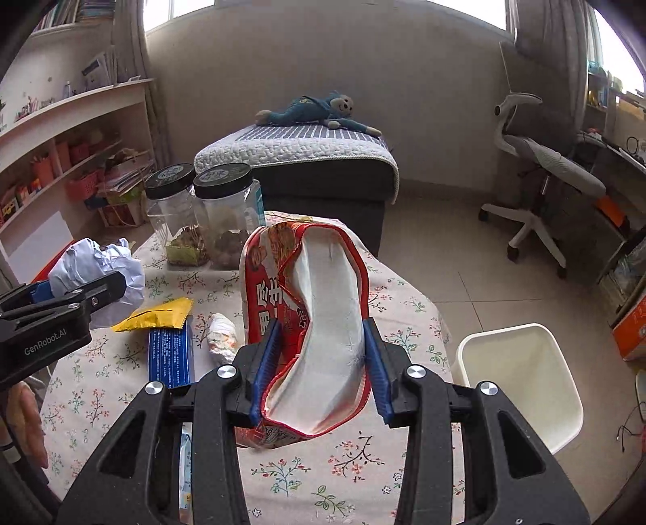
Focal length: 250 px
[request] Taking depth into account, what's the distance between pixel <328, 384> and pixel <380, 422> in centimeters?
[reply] approx. 19.1 centimeters
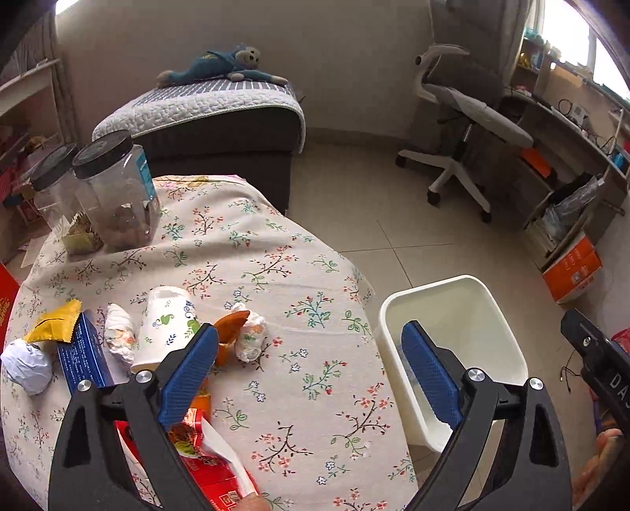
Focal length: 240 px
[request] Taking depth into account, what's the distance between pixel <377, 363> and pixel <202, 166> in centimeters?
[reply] approx. 57.4 centimeters
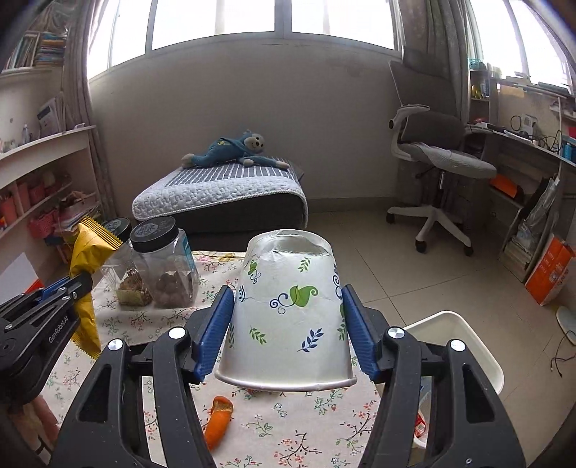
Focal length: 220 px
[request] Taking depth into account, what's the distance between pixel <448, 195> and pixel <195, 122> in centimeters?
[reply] approx. 165.8 centimeters
